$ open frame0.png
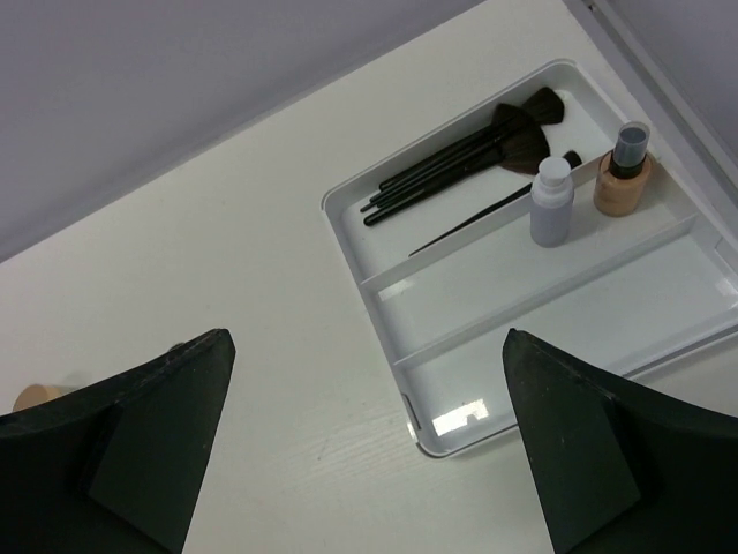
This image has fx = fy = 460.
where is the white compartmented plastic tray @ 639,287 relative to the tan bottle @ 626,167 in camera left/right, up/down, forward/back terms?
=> Right by 3.0 centimeters, then down by 8.7 centimeters, then forward by 3.4 centimeters
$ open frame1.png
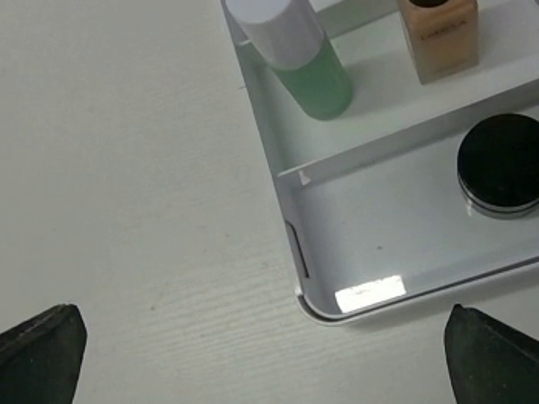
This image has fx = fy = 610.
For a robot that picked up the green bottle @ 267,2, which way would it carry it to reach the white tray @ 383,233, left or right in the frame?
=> Right
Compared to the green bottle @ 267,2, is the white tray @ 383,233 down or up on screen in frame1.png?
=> Down
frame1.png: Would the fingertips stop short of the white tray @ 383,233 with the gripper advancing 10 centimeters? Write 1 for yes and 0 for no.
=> 1
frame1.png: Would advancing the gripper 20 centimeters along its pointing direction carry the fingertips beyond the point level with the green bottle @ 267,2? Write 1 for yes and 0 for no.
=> 1
